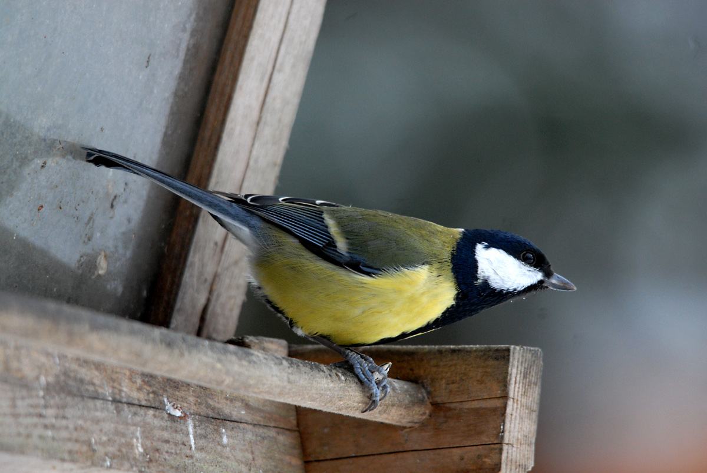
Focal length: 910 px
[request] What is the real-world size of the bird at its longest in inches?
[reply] It comes to about 5.4 inches.
